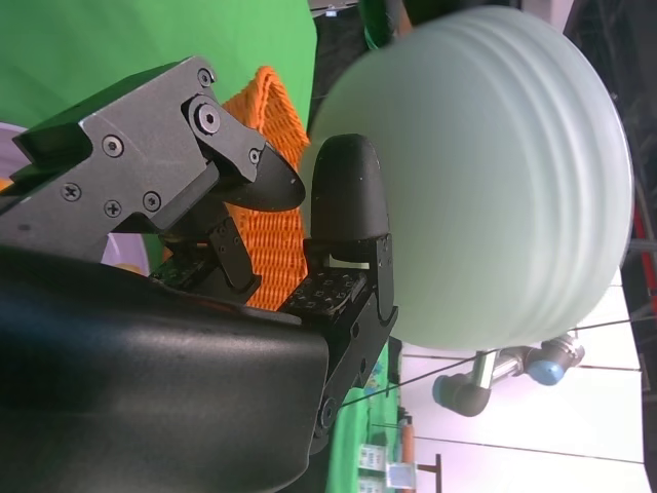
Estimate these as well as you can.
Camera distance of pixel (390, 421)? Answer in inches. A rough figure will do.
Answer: 47 in
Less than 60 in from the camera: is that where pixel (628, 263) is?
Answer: No
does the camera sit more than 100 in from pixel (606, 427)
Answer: No
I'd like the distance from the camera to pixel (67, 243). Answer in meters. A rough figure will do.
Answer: 0.07 m
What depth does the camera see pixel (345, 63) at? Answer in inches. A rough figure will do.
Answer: 43 in
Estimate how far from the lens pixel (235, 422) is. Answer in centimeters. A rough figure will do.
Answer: 7 cm
